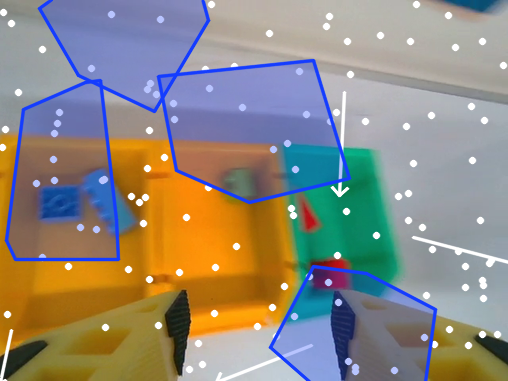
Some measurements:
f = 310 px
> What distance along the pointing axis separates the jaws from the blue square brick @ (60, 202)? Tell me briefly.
Around 7.4 inches to go.
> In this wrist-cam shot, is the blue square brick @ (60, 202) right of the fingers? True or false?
False
